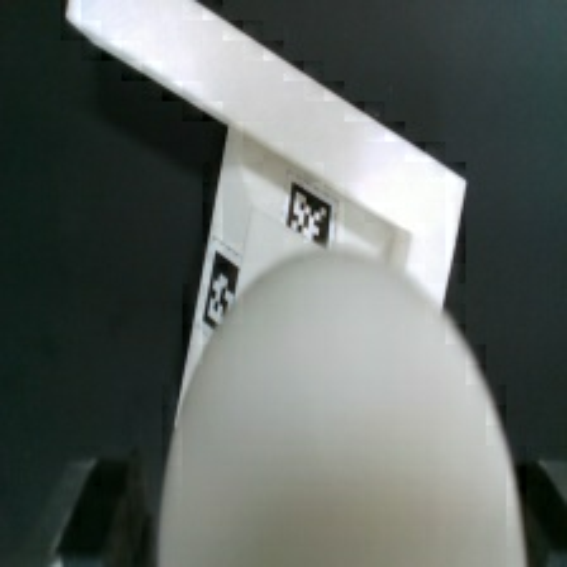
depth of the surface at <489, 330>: 217 mm
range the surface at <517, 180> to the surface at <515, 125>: 16 mm
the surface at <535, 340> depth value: 220 mm
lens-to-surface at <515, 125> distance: 210 mm
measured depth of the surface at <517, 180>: 212 mm
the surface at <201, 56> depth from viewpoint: 160 mm
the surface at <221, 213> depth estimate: 186 mm
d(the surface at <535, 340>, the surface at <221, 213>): 174 mm
